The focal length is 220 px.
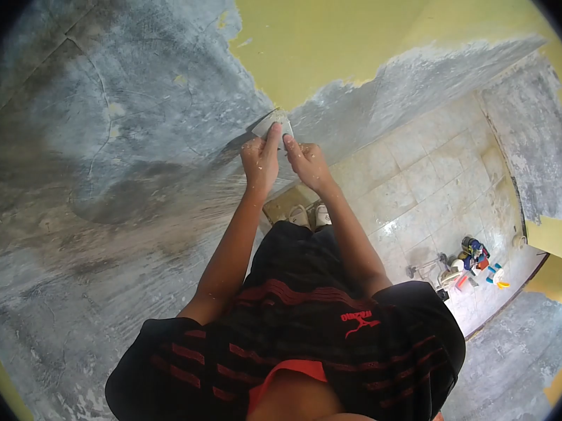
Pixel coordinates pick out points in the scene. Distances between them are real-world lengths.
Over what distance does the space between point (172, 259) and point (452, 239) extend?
2.664 m

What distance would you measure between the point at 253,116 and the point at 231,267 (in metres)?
0.277

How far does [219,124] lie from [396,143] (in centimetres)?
214.4

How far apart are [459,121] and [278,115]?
260.6 centimetres

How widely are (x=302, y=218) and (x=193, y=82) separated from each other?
1.221 meters

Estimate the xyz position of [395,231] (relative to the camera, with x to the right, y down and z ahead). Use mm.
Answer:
(1193, 211, 2033)

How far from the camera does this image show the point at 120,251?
60.2 cm

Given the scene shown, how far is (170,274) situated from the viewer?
767 mm

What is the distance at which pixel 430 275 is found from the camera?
1.935m

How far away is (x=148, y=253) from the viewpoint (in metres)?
0.721

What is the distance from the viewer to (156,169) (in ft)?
1.057

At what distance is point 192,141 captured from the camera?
31.7 centimetres

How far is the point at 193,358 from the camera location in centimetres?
17.4

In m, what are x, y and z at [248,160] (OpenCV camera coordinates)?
(-0.059, -0.091, 0.384)

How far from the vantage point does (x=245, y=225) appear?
1.289ft

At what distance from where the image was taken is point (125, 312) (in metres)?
0.494

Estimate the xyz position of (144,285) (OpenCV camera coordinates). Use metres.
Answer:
(-0.485, 0.261, 0.624)
